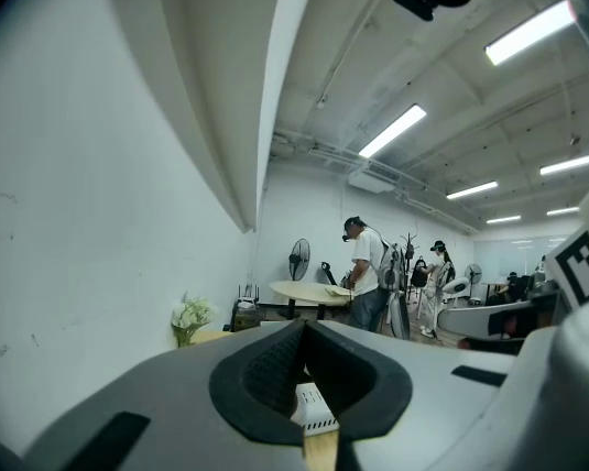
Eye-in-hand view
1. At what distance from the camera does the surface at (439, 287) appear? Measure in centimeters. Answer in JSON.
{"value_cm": 215.7}
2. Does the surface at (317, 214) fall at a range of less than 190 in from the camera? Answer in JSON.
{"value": true}
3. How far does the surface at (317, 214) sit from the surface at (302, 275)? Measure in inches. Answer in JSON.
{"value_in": 50.0}
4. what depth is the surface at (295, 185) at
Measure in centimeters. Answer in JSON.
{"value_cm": 331.2}
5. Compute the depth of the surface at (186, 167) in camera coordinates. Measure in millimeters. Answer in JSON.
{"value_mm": 364}
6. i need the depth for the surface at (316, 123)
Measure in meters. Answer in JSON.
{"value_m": 2.306}
